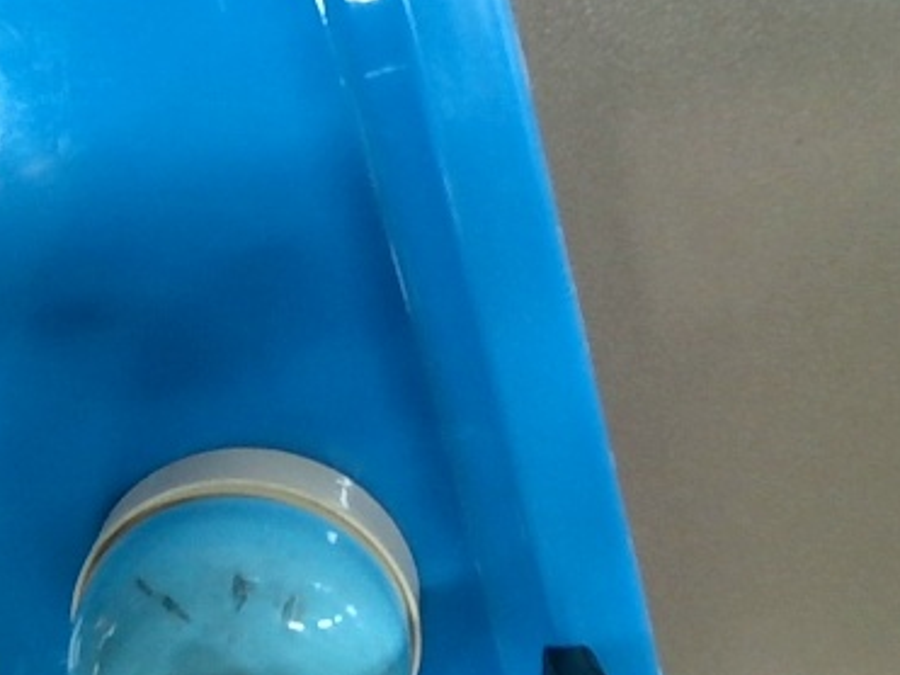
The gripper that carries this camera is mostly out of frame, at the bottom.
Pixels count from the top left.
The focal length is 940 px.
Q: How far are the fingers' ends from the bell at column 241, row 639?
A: ~1 inch
